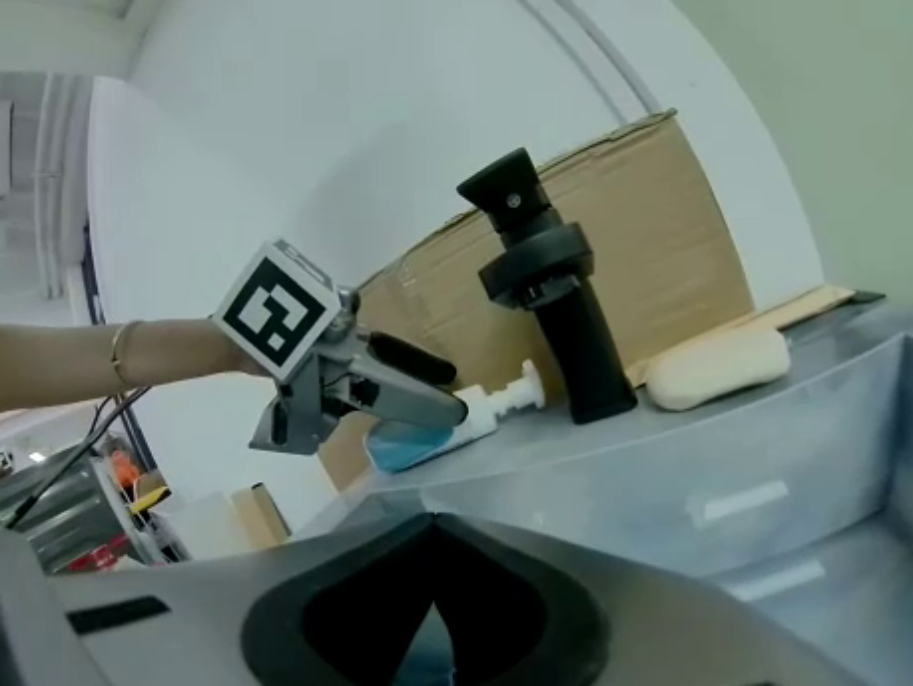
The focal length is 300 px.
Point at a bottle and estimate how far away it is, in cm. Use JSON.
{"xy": [393, 443], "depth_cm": 26.0}
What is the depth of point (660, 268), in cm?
21.2
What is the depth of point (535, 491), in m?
0.187
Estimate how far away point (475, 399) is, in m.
0.260
